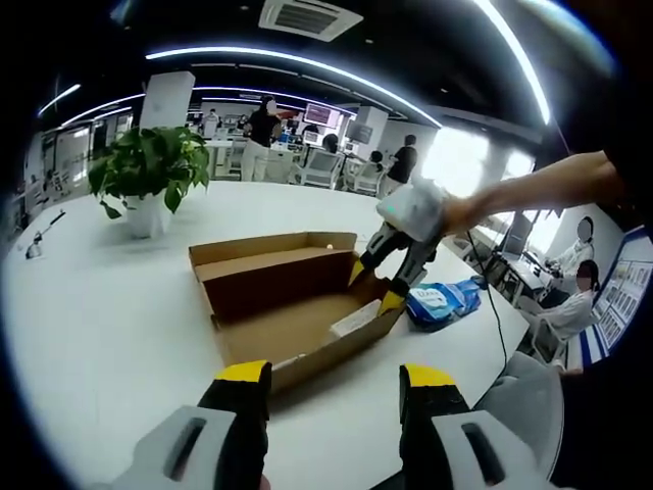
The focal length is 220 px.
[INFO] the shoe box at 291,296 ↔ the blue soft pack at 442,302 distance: 13.4 inches.
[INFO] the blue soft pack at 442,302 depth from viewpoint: 18.0 inches.
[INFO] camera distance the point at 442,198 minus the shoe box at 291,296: -6.0 inches.
